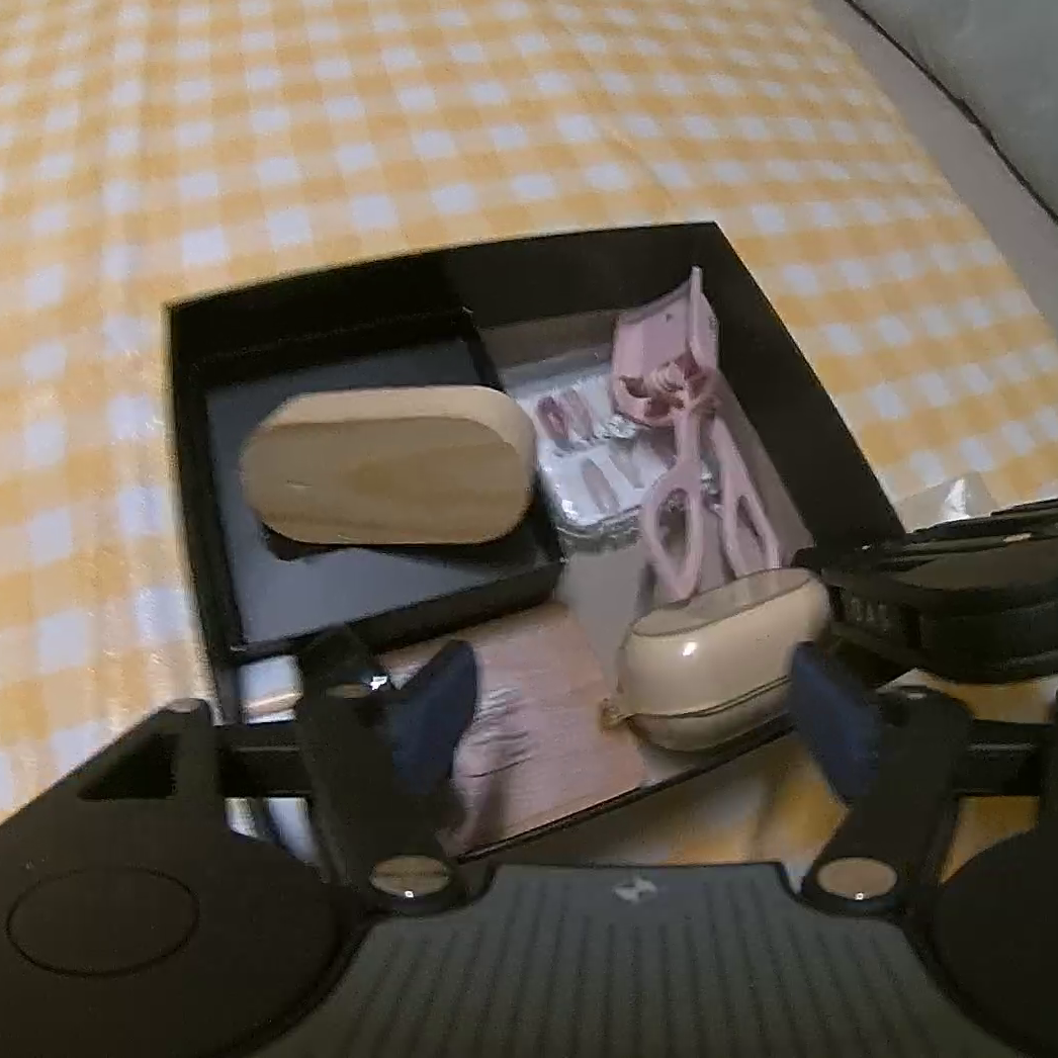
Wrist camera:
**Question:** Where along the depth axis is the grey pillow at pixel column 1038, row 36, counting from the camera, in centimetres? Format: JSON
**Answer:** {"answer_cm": 46.6}

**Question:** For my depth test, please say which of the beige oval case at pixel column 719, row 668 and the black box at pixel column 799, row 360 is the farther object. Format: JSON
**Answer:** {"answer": "black box"}

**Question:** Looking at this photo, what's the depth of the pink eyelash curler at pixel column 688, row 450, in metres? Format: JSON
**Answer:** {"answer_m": 0.282}

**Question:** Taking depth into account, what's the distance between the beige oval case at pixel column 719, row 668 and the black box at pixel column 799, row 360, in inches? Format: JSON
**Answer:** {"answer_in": 4.1}

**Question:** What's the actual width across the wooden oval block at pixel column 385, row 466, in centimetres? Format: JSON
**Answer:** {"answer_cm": 4.5}

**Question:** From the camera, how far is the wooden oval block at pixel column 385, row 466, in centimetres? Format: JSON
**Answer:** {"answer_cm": 19.7}

